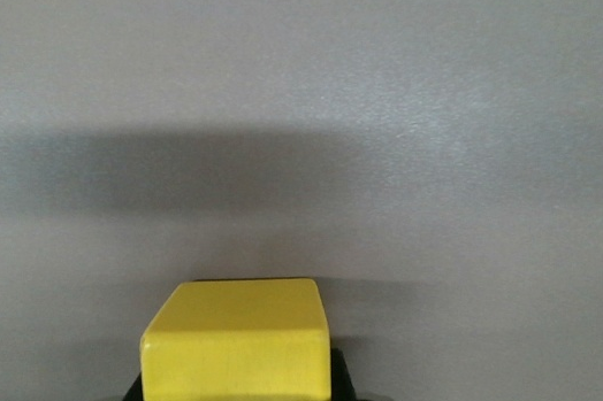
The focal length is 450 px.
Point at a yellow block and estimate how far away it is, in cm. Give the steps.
Pixel: (236, 351)
Endpoints: (143, 380), (329, 380)
Apparent span = 329 - 143 = 186 px
Real span ~ 4.9 cm
Depth = focal length * real span / apparent span = 450 * 4.9 / 186 = 11.9 cm
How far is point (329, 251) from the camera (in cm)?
15.8
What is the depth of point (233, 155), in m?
0.155
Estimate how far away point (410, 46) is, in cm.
14.9
